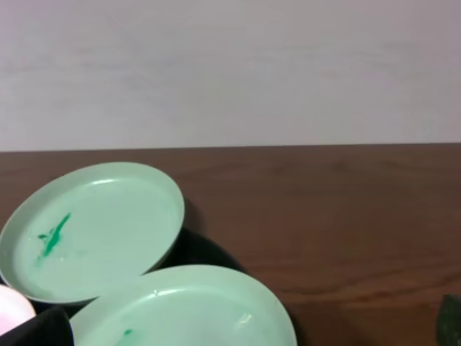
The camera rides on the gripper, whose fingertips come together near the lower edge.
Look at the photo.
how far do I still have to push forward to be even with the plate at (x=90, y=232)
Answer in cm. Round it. Something like 26 centimeters.
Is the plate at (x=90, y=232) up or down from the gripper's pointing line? Go down.
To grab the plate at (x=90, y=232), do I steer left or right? I'm going with left.
